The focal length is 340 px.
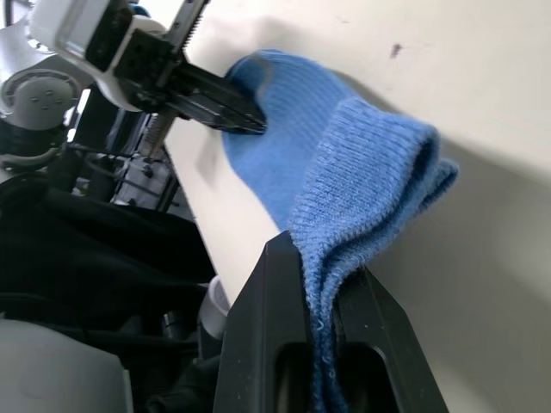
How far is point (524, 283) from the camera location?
0.098 metres

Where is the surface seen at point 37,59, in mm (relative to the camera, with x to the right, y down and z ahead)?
(-177, -108, 246)

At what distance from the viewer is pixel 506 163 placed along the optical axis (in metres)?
0.105

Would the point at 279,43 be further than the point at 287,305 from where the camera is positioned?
Yes

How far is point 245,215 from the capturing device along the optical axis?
0.698 ft

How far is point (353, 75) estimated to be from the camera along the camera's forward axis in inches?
6.65

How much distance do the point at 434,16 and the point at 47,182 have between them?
14.95 inches

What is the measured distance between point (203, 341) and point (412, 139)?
1.231 feet

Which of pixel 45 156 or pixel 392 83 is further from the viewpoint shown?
pixel 45 156

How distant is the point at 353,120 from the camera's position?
0.293ft

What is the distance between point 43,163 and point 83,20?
194mm

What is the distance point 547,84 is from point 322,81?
0.085m

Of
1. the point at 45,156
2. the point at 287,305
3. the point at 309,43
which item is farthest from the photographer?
the point at 45,156

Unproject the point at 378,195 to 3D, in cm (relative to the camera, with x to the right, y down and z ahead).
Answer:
(2.3, -0.2, 7.6)

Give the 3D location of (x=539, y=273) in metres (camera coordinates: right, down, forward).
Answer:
(0.076, 0.020, 0.096)

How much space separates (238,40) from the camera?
0.888ft

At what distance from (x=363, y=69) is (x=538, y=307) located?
12.2 centimetres

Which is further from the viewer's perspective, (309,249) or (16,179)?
(16,179)

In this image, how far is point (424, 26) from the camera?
0.139m

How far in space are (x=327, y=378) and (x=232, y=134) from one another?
0.186 meters

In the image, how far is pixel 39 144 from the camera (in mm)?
305

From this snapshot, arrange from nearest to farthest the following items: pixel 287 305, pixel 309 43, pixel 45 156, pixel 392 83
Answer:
pixel 287 305, pixel 392 83, pixel 309 43, pixel 45 156

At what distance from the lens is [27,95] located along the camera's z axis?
10.29 inches
